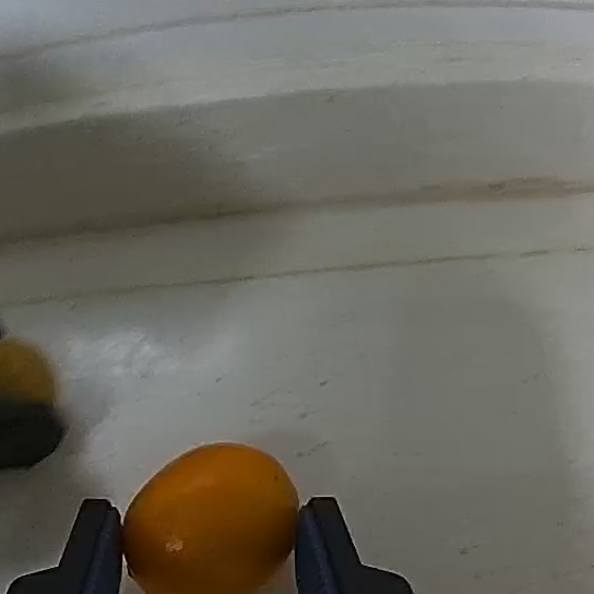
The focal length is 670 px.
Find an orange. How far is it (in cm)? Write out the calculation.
Position in the image: (211, 538)
Edges: (135, 583), (285, 473)
Apparent span = √((285 − 135)² + (583 − 473)²) = 186 px
Physical span ≈ 3.3 cm
Distance = focal length × physical span / apparent span = 670 × 3.3 / 186 = 11.9 cm
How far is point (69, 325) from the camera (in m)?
0.192
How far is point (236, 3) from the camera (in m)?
0.173
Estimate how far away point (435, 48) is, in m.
0.175
